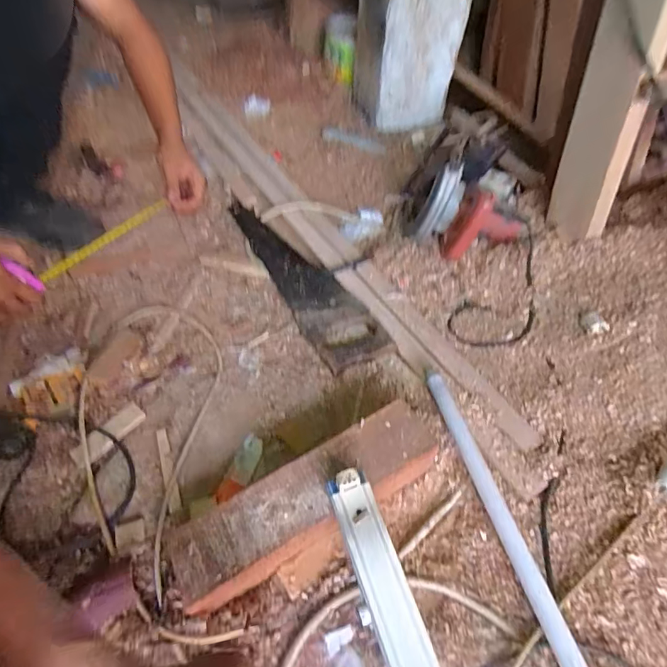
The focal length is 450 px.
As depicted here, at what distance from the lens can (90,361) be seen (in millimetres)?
770

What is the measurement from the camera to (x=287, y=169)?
1267mm

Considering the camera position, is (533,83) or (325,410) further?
(533,83)

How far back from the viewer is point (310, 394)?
0.73 m

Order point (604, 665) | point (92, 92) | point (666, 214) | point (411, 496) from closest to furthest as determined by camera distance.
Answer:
1. point (604, 665)
2. point (411, 496)
3. point (666, 214)
4. point (92, 92)

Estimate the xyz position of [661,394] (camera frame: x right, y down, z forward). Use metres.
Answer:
(0.490, 0.092, 0.680)

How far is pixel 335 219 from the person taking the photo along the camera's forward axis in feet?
3.44

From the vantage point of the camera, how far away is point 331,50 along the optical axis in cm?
150.5

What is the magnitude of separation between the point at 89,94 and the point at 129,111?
0.487ft

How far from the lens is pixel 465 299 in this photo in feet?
2.82

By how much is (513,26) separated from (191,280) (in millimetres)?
1121

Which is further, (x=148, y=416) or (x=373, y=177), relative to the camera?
(x=373, y=177)

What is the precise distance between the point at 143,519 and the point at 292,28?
5.266 ft

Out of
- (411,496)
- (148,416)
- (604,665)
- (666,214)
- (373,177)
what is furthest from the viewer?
(373,177)

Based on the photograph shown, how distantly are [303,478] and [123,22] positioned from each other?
80.5 centimetres

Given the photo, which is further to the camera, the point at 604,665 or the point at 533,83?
the point at 533,83

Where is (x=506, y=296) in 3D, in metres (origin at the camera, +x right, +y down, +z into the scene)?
(0.325, -0.070, 0.850)

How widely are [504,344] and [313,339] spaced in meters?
0.33

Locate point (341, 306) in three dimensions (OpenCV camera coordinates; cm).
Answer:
(1.4, -4.9, 80.6)

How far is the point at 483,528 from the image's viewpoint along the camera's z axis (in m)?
0.58

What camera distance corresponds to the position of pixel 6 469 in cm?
61.1

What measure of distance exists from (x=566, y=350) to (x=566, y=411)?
4.77 inches

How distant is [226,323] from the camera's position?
0.84 meters
